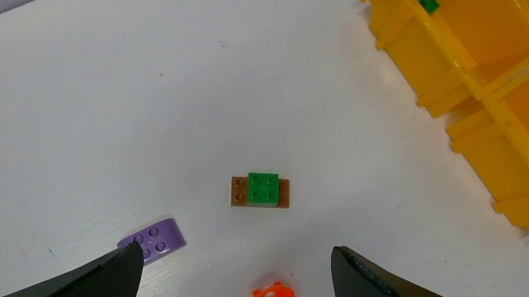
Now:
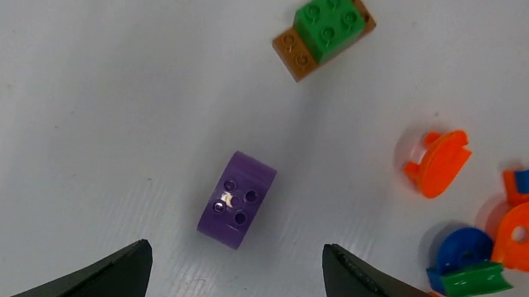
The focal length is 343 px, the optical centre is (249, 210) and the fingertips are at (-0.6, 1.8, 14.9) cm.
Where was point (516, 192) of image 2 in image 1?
out of view
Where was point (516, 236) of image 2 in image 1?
out of view
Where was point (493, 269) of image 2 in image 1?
out of view
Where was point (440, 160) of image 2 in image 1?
out of view
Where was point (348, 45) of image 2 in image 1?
[266, 207]
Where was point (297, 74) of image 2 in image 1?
[232, 201]
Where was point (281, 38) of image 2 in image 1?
[236, 178]
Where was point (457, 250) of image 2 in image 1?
out of view
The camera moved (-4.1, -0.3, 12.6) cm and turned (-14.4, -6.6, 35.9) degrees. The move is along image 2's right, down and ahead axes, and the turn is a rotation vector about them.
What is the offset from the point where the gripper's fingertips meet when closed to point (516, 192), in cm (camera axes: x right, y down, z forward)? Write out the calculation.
In image 1: out of view, so can't triangulate
Estimated depth ≈ 22.9 cm
Right of the camera ≈ 18.1 cm
Down from the camera ≈ -1.2 cm
From the fingertips = (right, down, depth) - fingertips = (18.1, -1.2, 22.9) - (-0.6, 1.8, 14.9) = (18.7, -3.0, 8.0) cm
Would the fingertips close on that exact spot? no
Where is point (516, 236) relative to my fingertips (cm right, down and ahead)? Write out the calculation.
In image 1: out of view, so can't triangulate
Estimated depth ≈ 22.8 cm
Right of the camera ≈ 18.0 cm
Down from the camera ≈ 1.8 cm
From the fingertips = (right, down, depth) - fingertips = (18.0, 1.8, 22.8) - (-0.6, 1.8, 14.9) = (18.6, 0.0, 7.9) cm
Would the fingertips close on that exact spot? no
